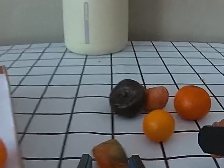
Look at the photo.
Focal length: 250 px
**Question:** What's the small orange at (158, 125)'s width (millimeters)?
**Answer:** 32 mm.

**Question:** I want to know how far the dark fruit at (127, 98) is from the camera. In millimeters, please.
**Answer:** 269 mm.

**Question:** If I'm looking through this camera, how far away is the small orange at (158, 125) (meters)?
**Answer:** 0.226 m.

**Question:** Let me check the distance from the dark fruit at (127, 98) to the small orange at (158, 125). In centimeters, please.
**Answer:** 5.6 cm.

